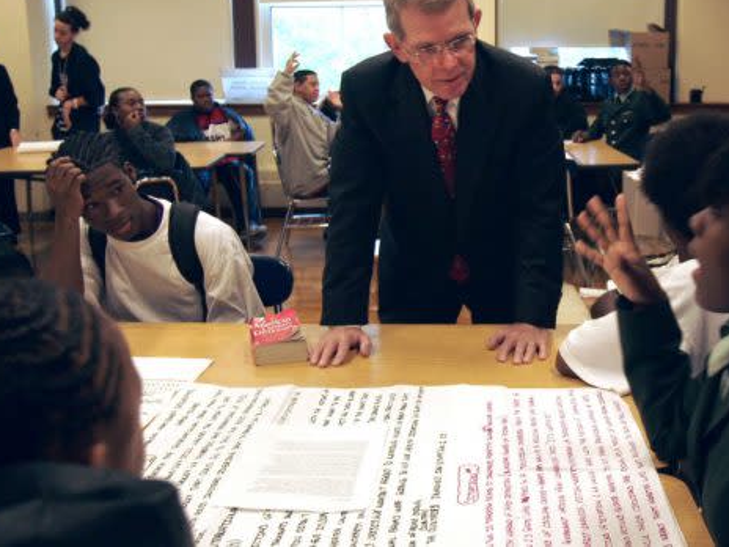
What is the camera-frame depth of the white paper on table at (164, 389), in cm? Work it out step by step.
Edges: (134, 362), (211, 362)
True span across the view ≈ 12.7 cm
Span in pixels = 211 - 134 = 77 px
Focal length ≈ 860 px
Depth = focal length * true span / span in pixels = 860 * 12.7 / 77 = 141.8 cm
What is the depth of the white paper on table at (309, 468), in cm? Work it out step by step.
Edges: (226, 473), (379, 472)
True span across the view ≈ 18.9 cm
Span in pixels = sqrt((379 - 226)^2 + (473 - 472)^2) = 153 px
Depth = focal length * true span / span in pixels = 860 * 18.9 / 153 = 106.2 cm
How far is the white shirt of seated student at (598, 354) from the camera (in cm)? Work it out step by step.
Edges: (614, 312), (615, 392)
True span across the view ≈ 12.8 cm
Span in pixels = sqrt((615 - 614)^2 + (392 - 312)^2) = 80 px
Depth = focal length * true span / span in pixels = 860 * 12.8 / 80 = 137.6 cm
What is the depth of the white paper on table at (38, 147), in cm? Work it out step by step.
Edges: (16, 146), (58, 146)
True span across the view ≈ 27.1 cm
Span in pixels = 58 - 16 = 42 px
Depth = focal length * true span / span in pixels = 860 * 27.1 / 42 = 554.9 cm
